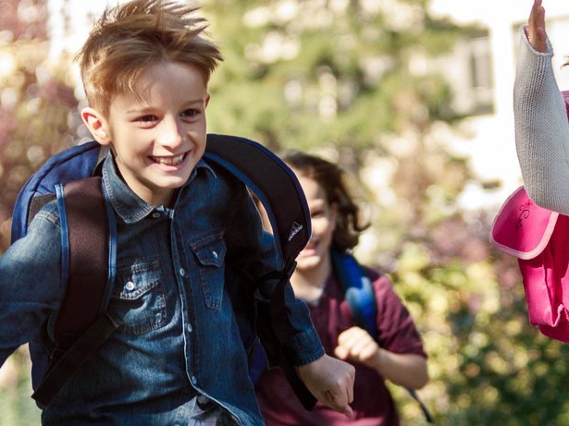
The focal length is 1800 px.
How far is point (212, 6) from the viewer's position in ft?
113

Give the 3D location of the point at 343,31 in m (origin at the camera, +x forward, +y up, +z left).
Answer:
(34.59, 3.46, -1.13)

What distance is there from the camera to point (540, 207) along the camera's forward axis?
423 cm

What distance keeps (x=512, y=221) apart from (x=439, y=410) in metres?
7.43

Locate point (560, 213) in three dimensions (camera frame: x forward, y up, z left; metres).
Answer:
(4.10, 0.00, -0.62)

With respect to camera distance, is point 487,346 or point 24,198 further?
point 487,346

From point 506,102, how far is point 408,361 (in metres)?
30.3

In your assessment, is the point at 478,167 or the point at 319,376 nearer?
the point at 319,376

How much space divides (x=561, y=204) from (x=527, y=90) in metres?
0.28

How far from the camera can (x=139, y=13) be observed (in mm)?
3998

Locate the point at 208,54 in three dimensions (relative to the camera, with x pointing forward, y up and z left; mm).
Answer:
(3977, 348, 168)

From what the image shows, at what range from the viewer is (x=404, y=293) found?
443 inches

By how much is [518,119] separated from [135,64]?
2.79 feet

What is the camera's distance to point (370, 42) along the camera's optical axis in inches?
1356

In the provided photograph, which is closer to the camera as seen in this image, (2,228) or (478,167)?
(2,228)

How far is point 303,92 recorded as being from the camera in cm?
3512

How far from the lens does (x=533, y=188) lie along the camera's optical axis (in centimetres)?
401

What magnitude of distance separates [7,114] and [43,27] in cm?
188

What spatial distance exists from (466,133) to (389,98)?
6.21 feet

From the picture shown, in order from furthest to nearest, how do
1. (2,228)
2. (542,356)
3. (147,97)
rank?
(2,228) → (542,356) → (147,97)

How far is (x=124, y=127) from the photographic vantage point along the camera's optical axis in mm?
3922

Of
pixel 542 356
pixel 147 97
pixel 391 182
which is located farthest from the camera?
pixel 391 182

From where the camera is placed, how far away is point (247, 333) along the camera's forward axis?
425 cm
